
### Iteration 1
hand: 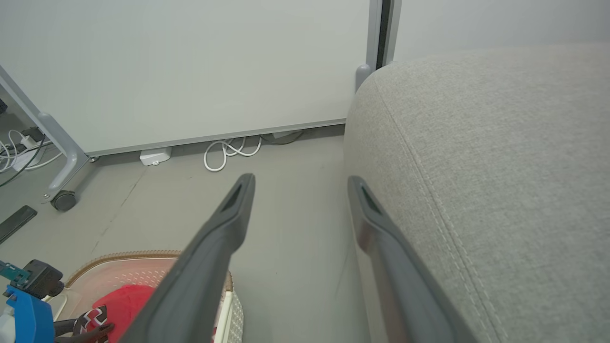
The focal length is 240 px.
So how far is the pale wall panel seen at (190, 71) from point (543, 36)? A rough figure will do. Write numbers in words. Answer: Nine hundred thirty-three millimetres

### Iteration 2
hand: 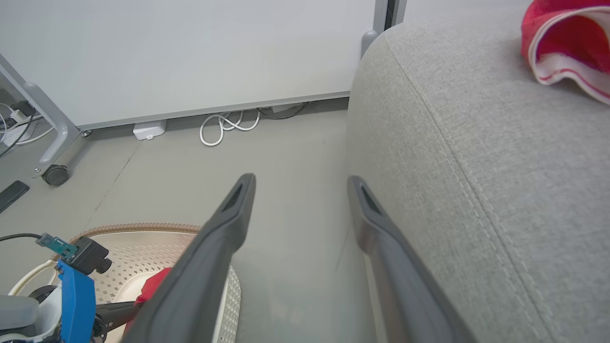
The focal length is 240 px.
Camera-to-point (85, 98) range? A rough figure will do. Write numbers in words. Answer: Six hundred fifty-one millimetres
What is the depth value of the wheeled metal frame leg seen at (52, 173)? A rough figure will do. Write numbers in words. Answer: Six hundred thirty-two millimetres
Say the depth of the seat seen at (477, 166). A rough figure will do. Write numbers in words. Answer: One hundred forty-four millimetres
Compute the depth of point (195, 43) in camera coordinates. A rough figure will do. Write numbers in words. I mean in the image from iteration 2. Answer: Five hundred sixty-six millimetres
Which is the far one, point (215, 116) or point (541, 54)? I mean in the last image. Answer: Point (215, 116)
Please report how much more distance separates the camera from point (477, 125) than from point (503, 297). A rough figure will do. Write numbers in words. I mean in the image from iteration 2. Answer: Fifty-three millimetres
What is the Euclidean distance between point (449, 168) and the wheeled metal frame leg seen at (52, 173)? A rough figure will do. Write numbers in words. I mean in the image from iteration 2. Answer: Nine hundred forty-eight millimetres
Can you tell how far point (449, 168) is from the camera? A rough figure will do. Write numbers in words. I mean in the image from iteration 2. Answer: One hundred fifty-six millimetres
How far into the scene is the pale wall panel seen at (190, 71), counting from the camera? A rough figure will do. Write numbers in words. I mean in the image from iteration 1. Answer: Six hundred one millimetres
